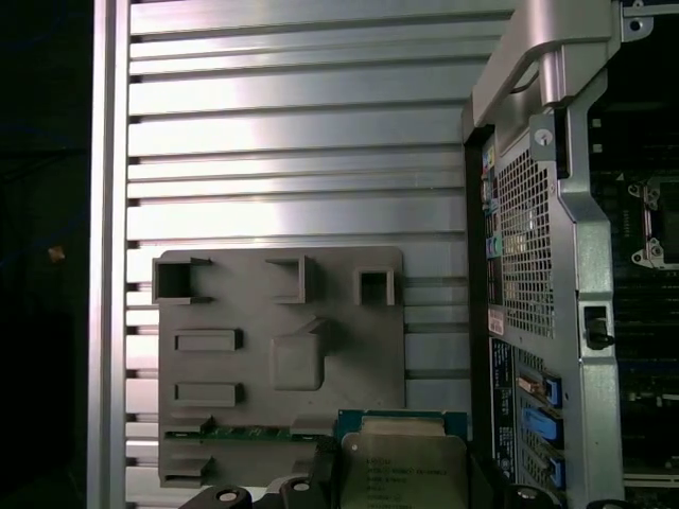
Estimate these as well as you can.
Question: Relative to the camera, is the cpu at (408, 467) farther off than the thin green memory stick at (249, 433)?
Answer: No

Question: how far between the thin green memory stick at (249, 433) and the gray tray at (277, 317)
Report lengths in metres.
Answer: Somewhere around 0.10 metres.

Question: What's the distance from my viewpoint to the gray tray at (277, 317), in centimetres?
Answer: The gray tray at (277, 317) sits about 37 centimetres away.

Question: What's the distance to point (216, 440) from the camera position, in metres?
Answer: The camera is 0.36 metres from point (216, 440).

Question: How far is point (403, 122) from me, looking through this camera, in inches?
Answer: 15 inches.

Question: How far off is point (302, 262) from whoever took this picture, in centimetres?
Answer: Somewhere near 33 centimetres.

